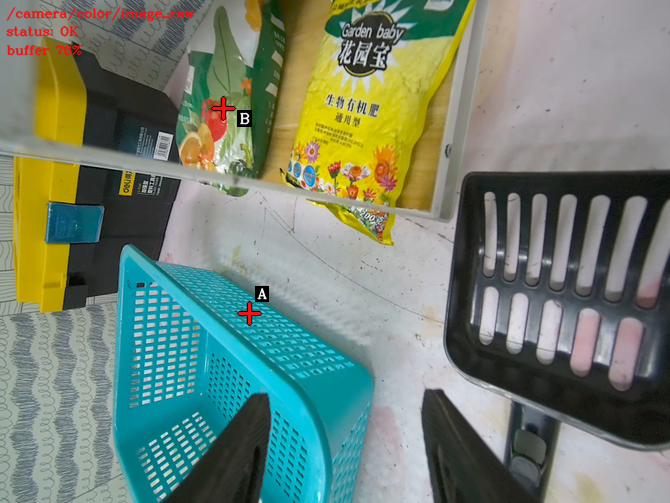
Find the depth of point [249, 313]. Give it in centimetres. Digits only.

27.1

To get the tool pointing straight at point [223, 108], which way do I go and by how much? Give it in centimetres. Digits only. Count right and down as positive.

[-9.7, -7.9]

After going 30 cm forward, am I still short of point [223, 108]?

nope

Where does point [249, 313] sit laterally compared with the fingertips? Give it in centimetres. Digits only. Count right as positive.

-9.2

